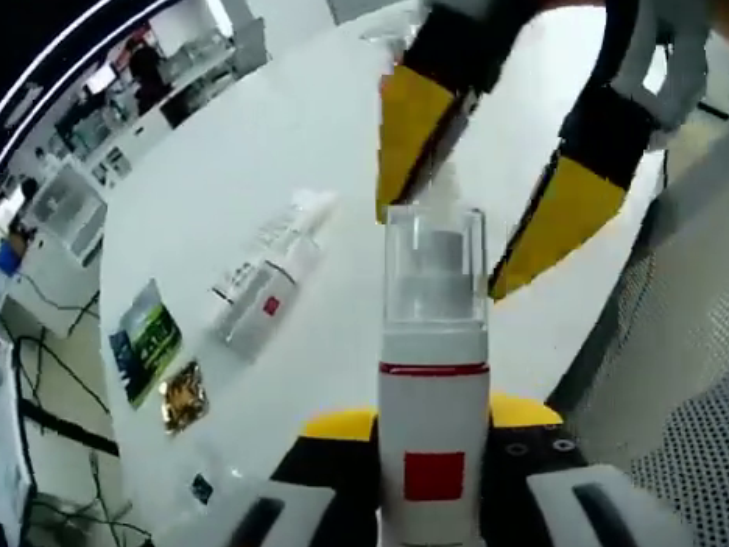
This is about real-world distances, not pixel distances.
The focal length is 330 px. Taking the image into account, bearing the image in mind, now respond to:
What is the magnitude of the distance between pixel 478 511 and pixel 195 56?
13.567 ft

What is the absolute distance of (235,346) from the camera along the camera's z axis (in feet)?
0.860

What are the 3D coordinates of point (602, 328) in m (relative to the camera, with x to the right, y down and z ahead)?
(0.164, 0.042, 0.185)

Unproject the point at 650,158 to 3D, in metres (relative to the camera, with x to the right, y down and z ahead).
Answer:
(0.300, -0.119, 0.234)

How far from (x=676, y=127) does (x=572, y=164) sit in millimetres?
36

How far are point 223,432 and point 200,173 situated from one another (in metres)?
0.480

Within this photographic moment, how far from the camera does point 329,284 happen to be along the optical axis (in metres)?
0.287

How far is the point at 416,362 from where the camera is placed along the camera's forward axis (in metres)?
0.073

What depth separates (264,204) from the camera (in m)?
0.395

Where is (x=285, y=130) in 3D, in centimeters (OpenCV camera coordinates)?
(-14.1, -23.9, 51.3)

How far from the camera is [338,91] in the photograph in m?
0.547

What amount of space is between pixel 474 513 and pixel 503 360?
145 mm

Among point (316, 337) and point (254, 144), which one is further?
point (254, 144)

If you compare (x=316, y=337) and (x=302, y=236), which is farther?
(x=302, y=236)

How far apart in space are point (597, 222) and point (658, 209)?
0.254m

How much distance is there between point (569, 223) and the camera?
7.0 cm

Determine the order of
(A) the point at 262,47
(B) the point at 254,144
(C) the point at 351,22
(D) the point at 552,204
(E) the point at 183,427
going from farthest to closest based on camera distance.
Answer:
1. (A) the point at 262,47
2. (C) the point at 351,22
3. (B) the point at 254,144
4. (E) the point at 183,427
5. (D) the point at 552,204

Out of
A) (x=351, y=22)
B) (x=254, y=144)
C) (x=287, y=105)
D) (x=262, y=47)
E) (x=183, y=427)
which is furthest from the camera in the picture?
(x=262, y=47)

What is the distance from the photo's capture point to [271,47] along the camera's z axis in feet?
7.499

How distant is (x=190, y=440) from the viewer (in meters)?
0.243

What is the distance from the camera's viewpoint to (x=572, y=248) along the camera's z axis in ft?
0.237

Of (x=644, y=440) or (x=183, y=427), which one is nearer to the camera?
(x=644, y=440)

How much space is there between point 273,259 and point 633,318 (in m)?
0.300
